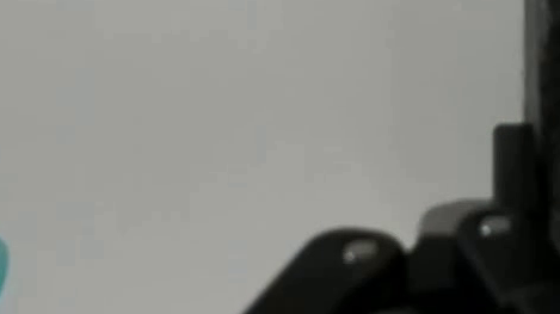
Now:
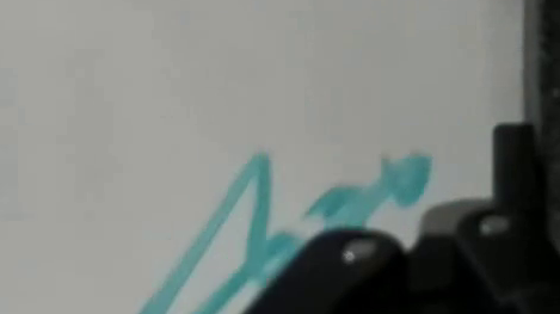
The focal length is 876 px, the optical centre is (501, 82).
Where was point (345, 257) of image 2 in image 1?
on the gripper
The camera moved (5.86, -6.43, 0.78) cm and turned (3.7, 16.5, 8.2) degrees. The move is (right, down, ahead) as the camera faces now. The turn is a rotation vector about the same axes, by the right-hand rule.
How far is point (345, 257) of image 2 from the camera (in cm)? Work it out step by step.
In image 1: it moves with the camera, so can't triangulate
Depth by eye ≈ 11.4 cm
